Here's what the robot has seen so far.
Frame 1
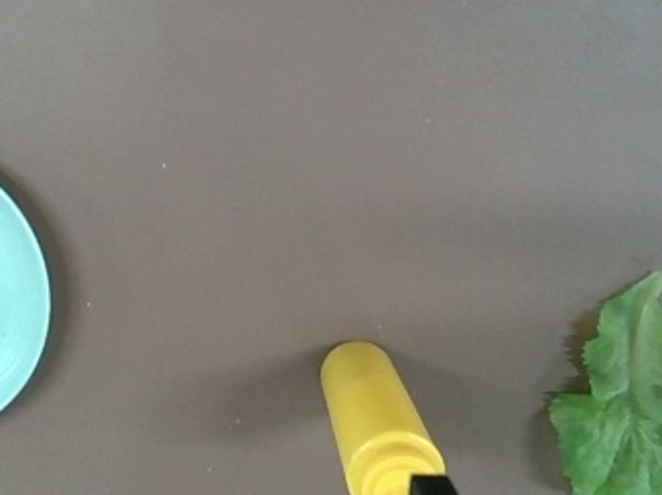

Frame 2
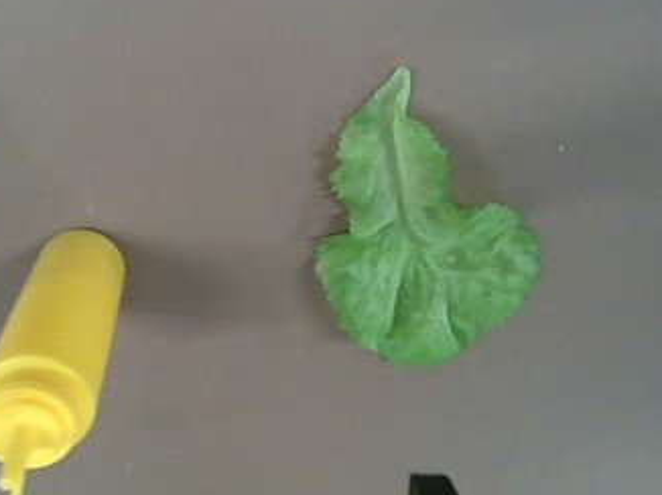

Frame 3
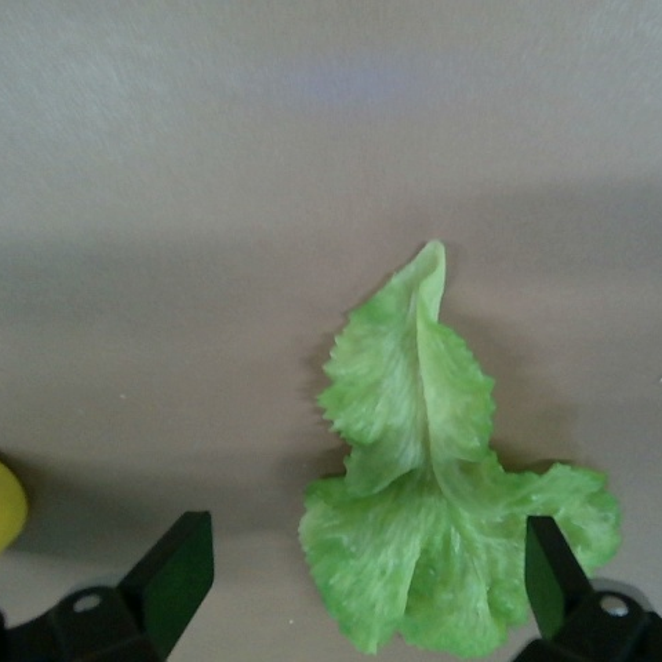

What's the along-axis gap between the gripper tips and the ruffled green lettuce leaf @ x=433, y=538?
3.5 cm
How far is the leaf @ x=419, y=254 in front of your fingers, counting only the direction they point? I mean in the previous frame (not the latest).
26.3 cm
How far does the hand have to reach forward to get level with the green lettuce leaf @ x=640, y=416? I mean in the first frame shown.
32.8 cm
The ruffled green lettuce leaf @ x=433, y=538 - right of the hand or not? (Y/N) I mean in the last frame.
Y
